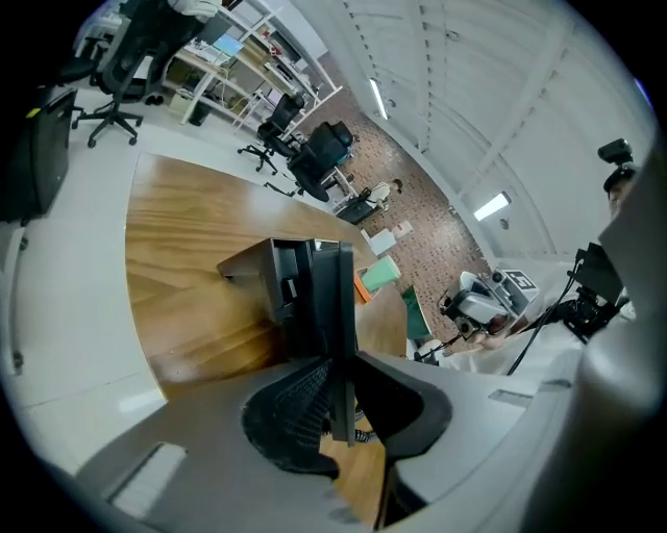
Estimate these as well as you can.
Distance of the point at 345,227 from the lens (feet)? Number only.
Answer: 2.2
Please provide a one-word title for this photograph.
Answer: Workspace
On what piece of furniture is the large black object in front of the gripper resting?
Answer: The large black object is resting on a wooden table.
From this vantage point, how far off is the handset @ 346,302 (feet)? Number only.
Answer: 0.3
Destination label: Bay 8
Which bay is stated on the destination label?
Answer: Bay 8
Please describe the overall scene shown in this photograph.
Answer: A wide-angle view shows a gripper with black fingers reaching towards a black object on a wooden table. Black office chairs and a cluttered white shelving unit stand in the background, near a brick-patterned surface. A white ceiling with bright lights is visible at the upper right.
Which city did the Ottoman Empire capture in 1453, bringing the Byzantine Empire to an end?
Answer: The Ottoman Empire captured Constantinople in 1453.
